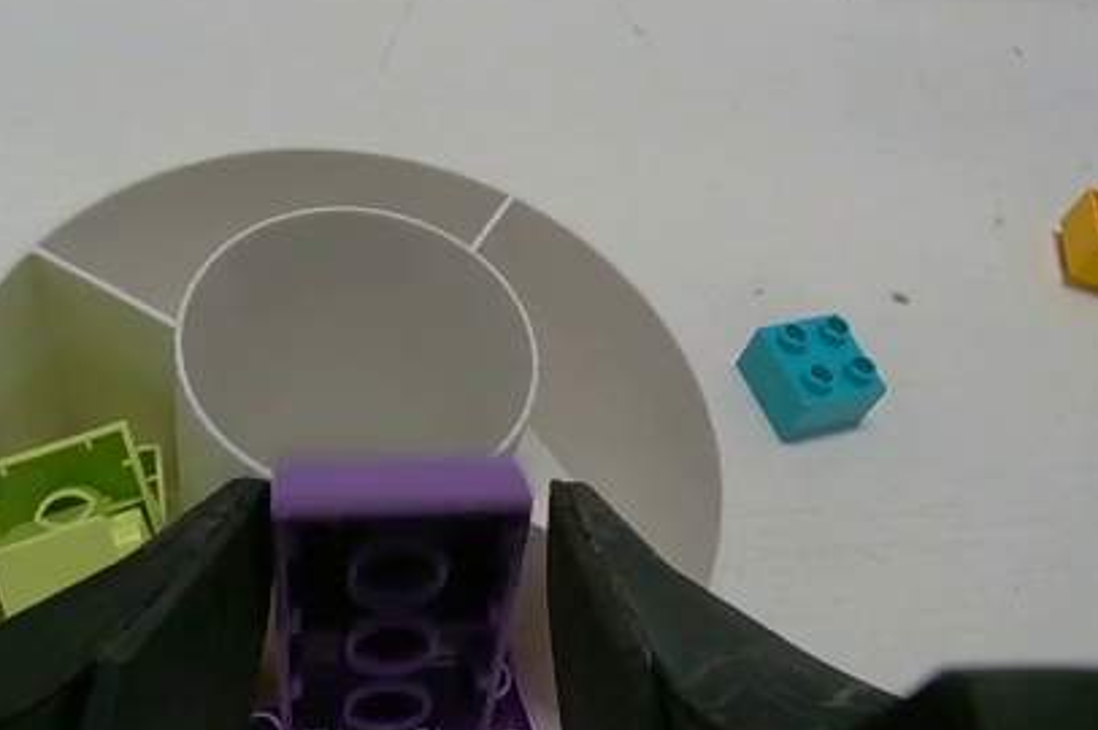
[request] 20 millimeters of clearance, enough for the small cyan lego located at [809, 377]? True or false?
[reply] False
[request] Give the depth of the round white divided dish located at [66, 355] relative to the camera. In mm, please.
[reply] Its depth is about 216 millimeters.
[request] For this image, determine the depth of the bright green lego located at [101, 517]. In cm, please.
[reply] It's 17.6 centimeters away.
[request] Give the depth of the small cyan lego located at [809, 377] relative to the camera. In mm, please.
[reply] It's about 323 millimeters away.
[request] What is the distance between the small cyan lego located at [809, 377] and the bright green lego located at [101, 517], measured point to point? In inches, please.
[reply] ~8.8 inches
